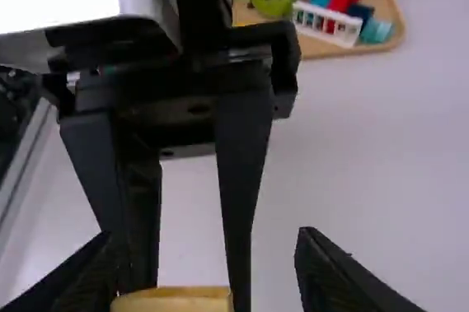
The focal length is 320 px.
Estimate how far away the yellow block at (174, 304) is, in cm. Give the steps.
Real size ≈ 3.3 cm
Edge pixels: (111, 304), (232, 304)
Size in the image = 232 − 111 = 121 px
Depth = focal length × real size / size in the image = 320 × 3.3 / 121 = 8.7 cm
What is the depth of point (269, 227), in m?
0.334
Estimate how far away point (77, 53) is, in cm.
11.0
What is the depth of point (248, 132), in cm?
10.6
